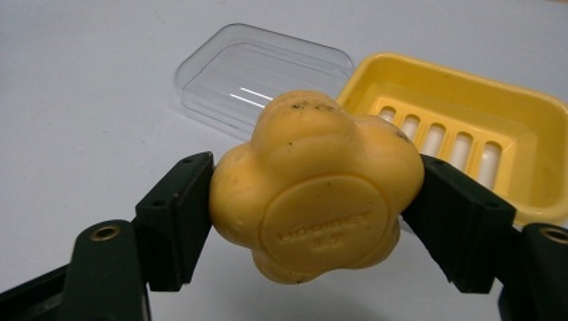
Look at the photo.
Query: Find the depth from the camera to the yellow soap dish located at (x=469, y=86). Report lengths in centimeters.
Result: It's roughly 19 cm from the lens.
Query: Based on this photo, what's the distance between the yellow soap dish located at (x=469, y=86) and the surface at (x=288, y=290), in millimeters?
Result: The distance is about 169 mm.
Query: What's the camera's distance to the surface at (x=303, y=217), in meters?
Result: Maybe 0.07 m.
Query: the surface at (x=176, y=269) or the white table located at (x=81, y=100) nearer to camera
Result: It looks like the surface at (x=176, y=269) is nearer.
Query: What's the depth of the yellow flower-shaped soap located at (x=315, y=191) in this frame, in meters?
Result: 0.07 m from the camera.
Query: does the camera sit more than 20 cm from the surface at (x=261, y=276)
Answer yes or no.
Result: No.
